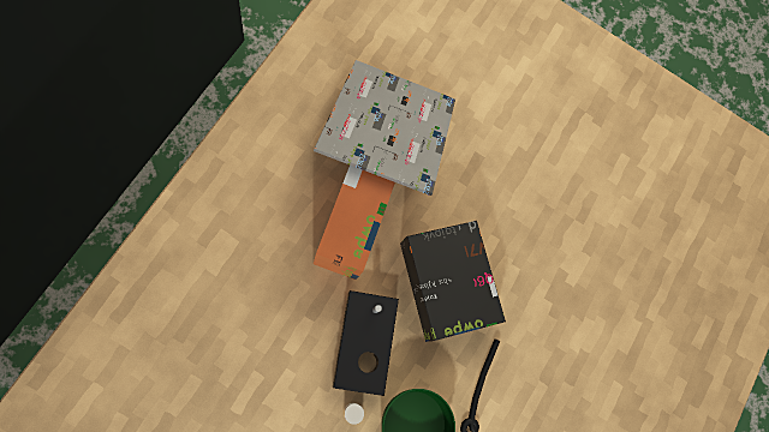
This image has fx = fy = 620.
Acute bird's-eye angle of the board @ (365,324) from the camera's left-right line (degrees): 81
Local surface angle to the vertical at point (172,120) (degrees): 1
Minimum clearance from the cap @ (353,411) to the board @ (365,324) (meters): 0.011
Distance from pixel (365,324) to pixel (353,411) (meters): 0.079
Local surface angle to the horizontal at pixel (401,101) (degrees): 27
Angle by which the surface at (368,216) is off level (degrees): 0
